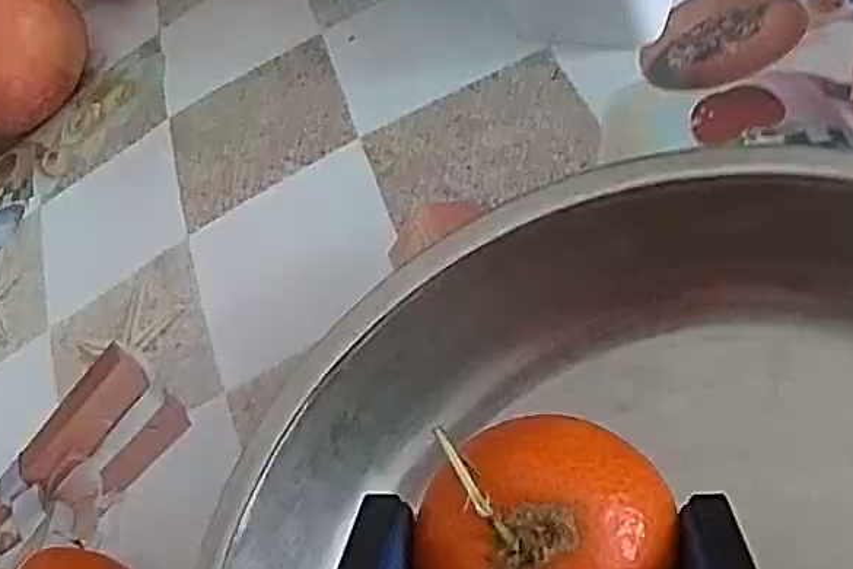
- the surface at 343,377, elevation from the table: 1.2 inches
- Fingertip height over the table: 2.9 inches
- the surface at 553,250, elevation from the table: 1.0 inches
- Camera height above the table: 7.9 inches
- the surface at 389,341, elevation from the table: 1.1 inches
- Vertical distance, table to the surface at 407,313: 1.2 inches
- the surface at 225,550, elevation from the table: 1.2 inches
